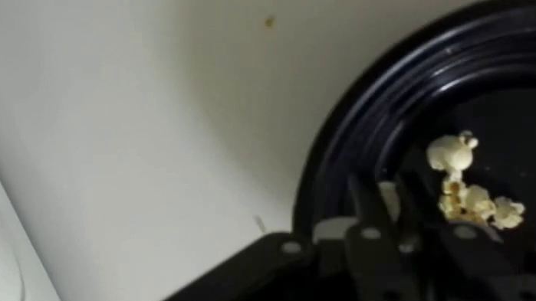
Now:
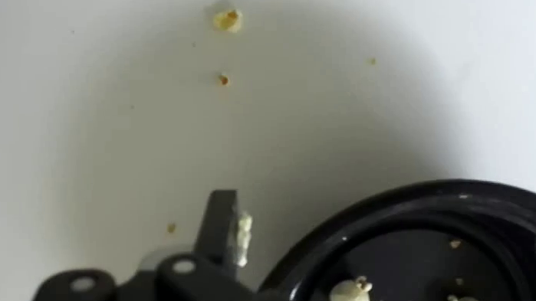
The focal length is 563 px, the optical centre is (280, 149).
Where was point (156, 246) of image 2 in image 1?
[252, 38]
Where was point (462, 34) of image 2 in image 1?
out of view
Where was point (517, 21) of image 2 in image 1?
out of view
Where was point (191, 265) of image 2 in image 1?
on the gripper
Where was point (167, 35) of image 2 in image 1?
out of view
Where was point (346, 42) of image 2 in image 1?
out of view
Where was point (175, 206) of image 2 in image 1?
out of view
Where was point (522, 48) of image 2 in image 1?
out of view
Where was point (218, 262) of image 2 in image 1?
on the gripper
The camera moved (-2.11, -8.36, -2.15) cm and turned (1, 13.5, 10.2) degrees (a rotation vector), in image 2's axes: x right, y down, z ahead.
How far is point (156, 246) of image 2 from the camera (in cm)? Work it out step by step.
Same point in image 1: (252, 38)
Lens distortion: small
Corrected for the turn = (252, 38) rotated by (-1, -13.5, -10.2) degrees = (96, 63)
Parallax in y = 63 − 246 = -183 px
Pixels from centre = 63 − 149 = -86 px
Depth = (focal length × move down − pixels from centre × move ahead) / parallax = (563 × (-8.36) − (-86) × (-2.15)) / (-183) = (-4706.68 − 184.9) / (-183) = -4891.58 / (-183) = 26.7 cm
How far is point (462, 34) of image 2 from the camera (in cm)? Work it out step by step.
Same point in image 1: out of view, so can't triangulate
Estimated depth ≈ 25.8 cm
